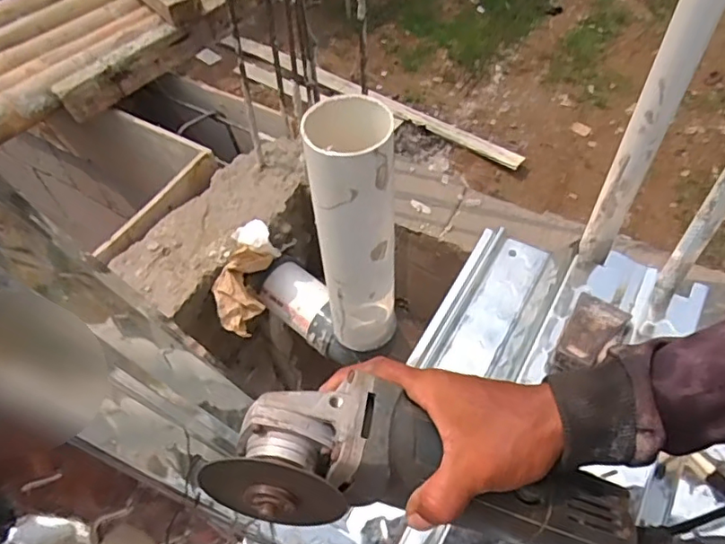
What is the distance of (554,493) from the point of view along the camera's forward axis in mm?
350

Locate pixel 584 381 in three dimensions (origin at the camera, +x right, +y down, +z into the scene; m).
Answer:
(0.131, 0.064, 0.332)

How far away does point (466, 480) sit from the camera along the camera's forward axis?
0.31 meters

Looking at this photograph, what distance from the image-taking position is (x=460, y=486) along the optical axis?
31.4 centimetres

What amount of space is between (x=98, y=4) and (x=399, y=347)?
2.682ft

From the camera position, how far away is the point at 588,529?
13.88 inches

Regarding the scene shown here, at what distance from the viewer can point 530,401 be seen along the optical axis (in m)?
0.33

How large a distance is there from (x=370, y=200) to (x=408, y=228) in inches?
10.51

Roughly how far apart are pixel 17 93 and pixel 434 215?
62.8cm

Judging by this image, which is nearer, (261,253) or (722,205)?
(722,205)

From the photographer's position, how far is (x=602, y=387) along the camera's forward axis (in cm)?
32.3

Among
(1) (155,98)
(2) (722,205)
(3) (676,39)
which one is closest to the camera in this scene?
(3) (676,39)

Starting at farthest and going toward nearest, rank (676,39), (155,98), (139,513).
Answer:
(155,98) > (676,39) > (139,513)

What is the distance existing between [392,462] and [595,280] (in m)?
0.41

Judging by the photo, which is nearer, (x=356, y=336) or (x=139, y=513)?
(x=139, y=513)

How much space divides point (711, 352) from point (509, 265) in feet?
1.24

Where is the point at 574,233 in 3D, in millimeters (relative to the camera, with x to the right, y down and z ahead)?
(265, -48, 704)

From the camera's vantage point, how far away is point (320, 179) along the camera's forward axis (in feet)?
1.50

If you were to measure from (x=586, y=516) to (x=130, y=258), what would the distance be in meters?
0.61

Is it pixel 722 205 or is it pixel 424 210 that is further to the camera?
pixel 424 210

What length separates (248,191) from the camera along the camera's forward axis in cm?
80.0

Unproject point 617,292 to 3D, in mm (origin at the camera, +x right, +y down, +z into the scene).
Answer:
(289, 23, 636)

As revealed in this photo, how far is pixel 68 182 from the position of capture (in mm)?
1332
